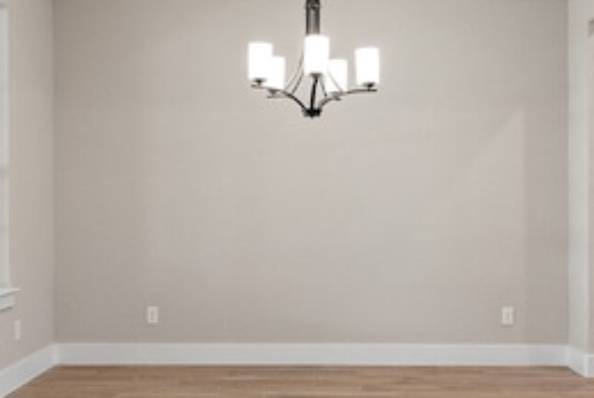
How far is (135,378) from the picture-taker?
17.6 ft

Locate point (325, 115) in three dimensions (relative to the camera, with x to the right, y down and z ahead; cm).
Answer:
(20, -59, 588)

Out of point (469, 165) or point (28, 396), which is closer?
point (28, 396)

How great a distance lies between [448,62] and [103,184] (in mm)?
2578

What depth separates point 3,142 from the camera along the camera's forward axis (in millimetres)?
5039

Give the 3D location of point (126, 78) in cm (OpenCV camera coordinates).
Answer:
(-120, -84, 589)

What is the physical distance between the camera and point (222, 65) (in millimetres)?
5871

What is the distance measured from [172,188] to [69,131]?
832 mm

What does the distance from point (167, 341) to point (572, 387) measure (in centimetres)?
273

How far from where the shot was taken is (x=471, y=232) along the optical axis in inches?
231

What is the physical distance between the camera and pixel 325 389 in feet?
16.5

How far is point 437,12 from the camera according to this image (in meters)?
5.87

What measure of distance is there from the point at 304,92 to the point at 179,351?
2.03m

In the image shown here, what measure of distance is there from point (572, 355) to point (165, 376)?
2757 mm

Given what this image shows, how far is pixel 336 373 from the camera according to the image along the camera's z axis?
5532 mm

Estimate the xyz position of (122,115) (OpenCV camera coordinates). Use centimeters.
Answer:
(-124, -59, 589)

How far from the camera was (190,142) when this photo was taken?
589 centimetres

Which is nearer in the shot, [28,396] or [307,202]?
[28,396]

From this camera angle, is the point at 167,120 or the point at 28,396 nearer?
the point at 28,396

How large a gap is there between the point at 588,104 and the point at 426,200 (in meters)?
1.25

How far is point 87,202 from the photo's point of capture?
19.3 ft
